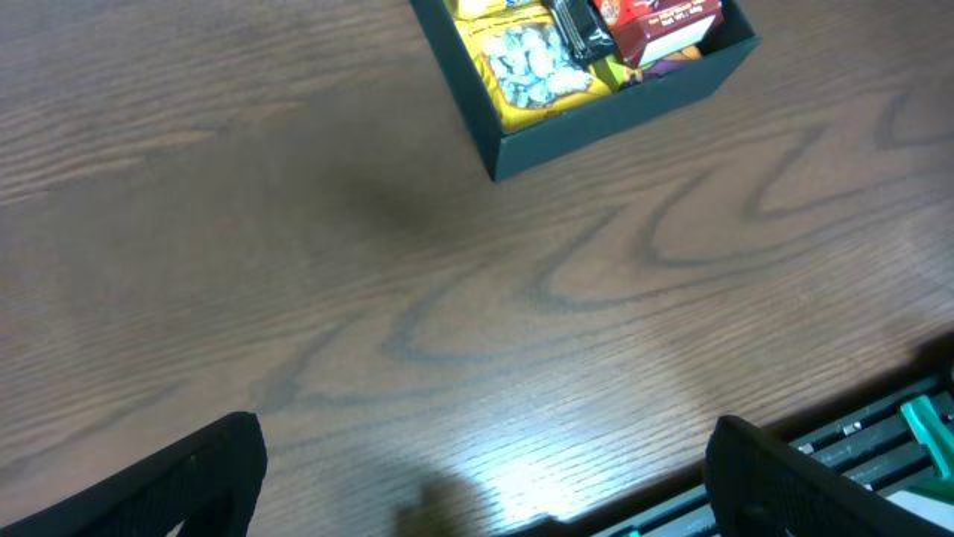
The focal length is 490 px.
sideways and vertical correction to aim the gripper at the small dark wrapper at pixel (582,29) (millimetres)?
75 millimeters right / 75 millimeters up

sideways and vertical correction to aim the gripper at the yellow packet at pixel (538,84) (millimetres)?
44 millimeters right / 37 millimeters up

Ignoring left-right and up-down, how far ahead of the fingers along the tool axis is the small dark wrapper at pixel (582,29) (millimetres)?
332 millimeters

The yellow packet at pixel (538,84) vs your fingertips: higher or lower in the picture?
higher

